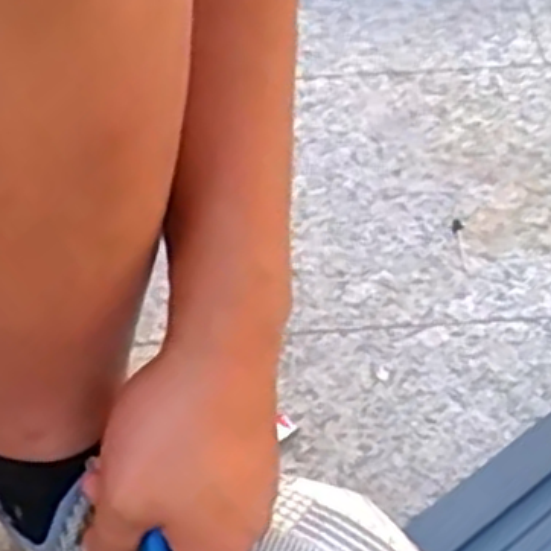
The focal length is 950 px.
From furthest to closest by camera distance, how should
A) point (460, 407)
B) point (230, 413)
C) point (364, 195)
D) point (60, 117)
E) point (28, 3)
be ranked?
point (364, 195) → point (460, 407) → point (230, 413) → point (60, 117) → point (28, 3)

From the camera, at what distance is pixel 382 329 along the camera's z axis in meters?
0.73

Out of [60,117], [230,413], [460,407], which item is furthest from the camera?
[460,407]

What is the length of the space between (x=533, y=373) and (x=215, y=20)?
40.7 centimetres

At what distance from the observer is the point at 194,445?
396 mm

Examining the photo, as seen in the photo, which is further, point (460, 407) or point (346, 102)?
point (346, 102)

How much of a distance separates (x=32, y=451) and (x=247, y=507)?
116mm

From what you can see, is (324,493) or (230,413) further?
(324,493)

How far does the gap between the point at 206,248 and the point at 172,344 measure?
0.141 ft

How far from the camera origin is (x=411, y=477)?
2.125ft

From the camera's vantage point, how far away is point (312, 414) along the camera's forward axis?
678 mm

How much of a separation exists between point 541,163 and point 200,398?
0.53 metres

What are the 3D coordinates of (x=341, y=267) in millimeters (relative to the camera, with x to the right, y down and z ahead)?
(54, -6, 773)

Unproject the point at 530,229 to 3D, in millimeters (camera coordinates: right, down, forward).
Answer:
(210, -38, 784)

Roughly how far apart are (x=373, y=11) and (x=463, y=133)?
0.20m

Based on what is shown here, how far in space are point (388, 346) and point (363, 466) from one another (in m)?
0.10

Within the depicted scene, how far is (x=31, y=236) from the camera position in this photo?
0.34 meters

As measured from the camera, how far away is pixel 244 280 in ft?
1.34

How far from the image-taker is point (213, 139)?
0.41 metres

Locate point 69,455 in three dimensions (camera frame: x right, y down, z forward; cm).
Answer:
(-10.2, 8.9, 47.1)

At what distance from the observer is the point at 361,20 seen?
3.197ft

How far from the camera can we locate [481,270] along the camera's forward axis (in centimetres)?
75.6

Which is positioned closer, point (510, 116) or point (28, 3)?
point (28, 3)
